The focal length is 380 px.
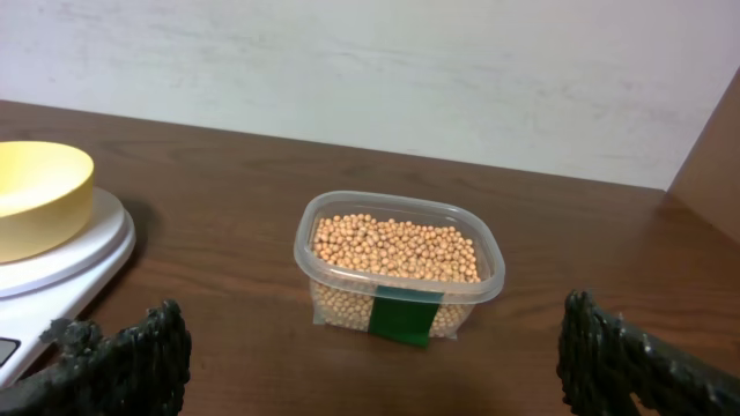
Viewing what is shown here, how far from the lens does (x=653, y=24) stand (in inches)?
21.15

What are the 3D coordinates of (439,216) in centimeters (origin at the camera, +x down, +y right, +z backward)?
(1.0, 6.7, -34.5)

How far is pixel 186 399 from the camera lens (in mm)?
239

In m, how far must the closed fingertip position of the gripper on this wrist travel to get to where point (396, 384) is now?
0.194

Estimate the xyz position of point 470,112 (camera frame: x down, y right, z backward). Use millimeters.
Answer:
(-148, 164, -594)

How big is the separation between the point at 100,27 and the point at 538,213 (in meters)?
0.669

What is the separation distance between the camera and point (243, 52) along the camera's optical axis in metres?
0.541

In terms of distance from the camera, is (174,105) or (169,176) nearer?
(169,176)

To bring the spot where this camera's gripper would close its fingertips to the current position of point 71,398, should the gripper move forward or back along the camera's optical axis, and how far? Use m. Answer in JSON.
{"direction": "back", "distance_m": 0.032}

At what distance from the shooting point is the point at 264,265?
1.156 ft

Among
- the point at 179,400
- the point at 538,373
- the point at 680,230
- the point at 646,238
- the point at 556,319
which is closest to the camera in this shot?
the point at 179,400

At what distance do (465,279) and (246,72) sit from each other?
1.462 ft

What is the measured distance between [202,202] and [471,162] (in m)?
0.427

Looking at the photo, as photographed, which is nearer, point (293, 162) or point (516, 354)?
point (516, 354)

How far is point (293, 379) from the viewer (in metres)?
0.259

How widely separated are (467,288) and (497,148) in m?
0.429

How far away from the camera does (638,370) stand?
0.066 metres

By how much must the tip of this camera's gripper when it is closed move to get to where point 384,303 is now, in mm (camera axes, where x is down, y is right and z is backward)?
(34, 13, -172)

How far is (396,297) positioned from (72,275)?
24.1cm

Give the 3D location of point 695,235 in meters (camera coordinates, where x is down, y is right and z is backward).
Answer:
(0.043, 0.481, -0.543)

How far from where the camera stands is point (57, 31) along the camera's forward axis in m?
0.522

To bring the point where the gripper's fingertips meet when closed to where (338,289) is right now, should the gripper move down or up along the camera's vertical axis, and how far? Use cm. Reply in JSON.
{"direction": "down", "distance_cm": 2.3}

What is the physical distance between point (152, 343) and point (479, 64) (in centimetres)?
57.4

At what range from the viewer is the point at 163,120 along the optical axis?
1.953 feet

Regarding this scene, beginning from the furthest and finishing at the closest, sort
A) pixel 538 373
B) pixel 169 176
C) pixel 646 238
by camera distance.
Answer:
pixel 646 238
pixel 169 176
pixel 538 373

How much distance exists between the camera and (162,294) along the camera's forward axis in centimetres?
30.9

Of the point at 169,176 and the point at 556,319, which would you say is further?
the point at 169,176
